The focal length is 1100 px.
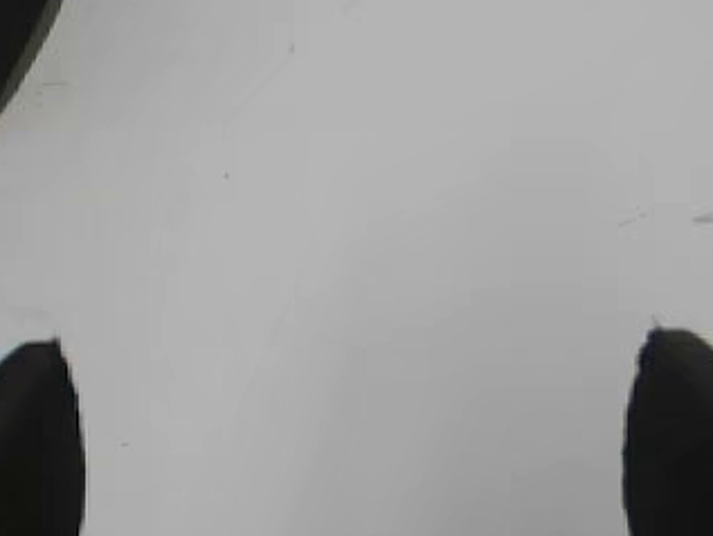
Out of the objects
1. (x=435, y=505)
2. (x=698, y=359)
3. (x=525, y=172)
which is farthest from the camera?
(x=525, y=172)

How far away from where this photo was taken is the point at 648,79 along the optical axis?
42.3cm

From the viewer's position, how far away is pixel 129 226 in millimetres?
390

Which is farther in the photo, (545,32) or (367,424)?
(545,32)

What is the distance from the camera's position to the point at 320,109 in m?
0.415

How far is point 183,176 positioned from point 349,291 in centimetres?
7.6

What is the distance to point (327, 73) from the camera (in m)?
0.423

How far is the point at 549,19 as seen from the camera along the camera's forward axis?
1.436 ft

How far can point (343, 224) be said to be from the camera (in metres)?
0.391

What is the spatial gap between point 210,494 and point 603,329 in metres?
0.140

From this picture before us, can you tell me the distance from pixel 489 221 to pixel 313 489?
0.114m

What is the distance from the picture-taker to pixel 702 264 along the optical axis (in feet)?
1.261

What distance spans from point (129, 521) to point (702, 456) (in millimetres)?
266

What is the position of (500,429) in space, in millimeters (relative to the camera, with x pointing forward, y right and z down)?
(355, 46, 51)

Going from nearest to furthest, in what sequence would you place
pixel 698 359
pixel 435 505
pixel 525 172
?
1. pixel 698 359
2. pixel 435 505
3. pixel 525 172

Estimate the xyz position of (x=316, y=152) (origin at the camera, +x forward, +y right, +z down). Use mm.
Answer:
(406, -15, -43)

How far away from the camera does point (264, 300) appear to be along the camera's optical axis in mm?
376

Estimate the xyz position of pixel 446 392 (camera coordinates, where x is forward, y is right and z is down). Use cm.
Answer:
(36.1, 2.9, 4.0)

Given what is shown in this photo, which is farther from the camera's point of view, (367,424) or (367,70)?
(367,70)

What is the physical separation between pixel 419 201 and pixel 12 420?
30.3 cm

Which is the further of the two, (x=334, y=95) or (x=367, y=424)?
(x=334, y=95)

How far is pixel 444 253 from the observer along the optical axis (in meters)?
0.386

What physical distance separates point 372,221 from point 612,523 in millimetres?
129
